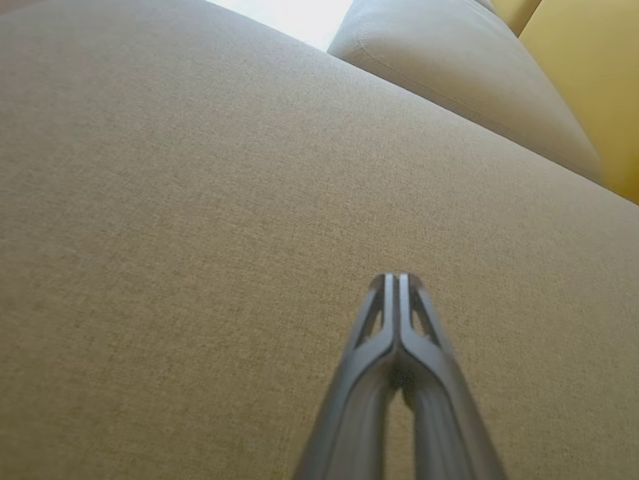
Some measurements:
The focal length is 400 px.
Q: Please tell me the depth of pixel (546, 55) as seen from the camera.
A: Approximately 47.0 inches.
Q: Estimate the real-world distance between pixel (344, 91) and pixel (210, 138).
A: Approximately 6.5 inches.
Q: pixel (0, 477) vs pixel (344, 91), which is further away
A: Pixel (344, 91).
Q: I'd like to know which is nearer the camera: pixel (30, 78) or pixel (140, 30).
A: Pixel (30, 78).
Q: Assess if pixel (52, 312) is at a larger distance from the camera than pixel (210, 138).
A: No.
Q: Length of the straight line joining pixel (52, 312) and pixel (30, 78)?
A: Approximately 6.5 inches.
